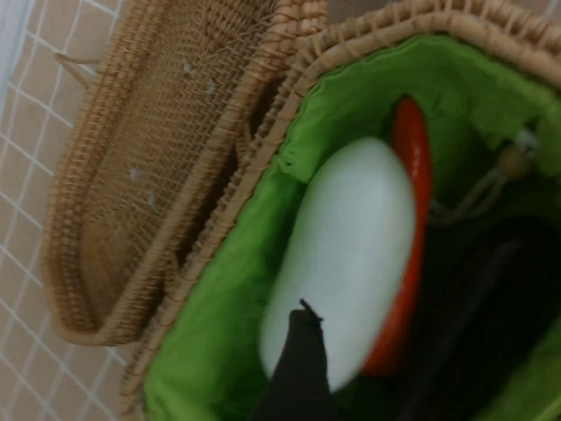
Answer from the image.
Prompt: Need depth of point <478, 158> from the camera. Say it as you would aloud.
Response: twenty-four centimetres

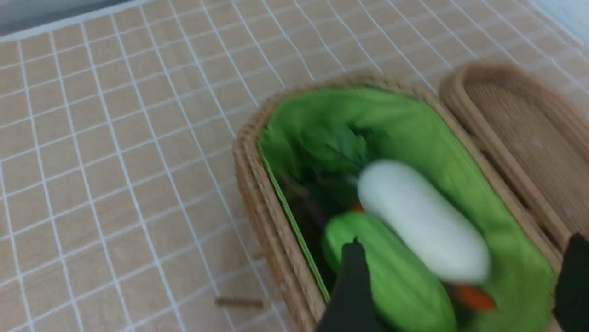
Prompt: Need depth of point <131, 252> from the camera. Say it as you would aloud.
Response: forty centimetres

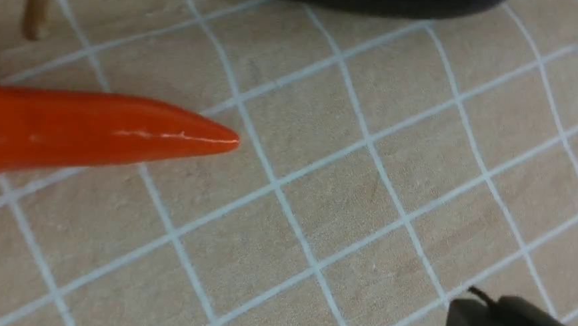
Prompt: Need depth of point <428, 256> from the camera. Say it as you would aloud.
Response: twenty-seven centimetres

